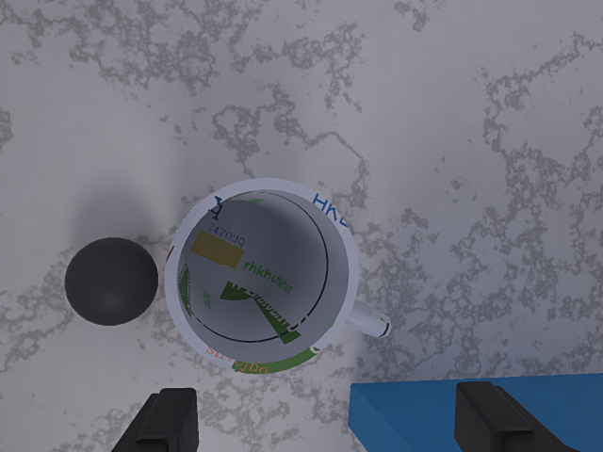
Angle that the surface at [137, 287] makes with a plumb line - 54°
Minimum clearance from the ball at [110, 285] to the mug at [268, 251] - 0.8 cm
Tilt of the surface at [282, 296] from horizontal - 85°
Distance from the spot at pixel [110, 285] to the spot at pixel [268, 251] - 8.0 cm
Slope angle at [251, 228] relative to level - 0°
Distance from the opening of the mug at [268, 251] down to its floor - 7.4 cm
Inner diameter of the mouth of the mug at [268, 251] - 6.2 cm
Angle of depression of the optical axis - 73°
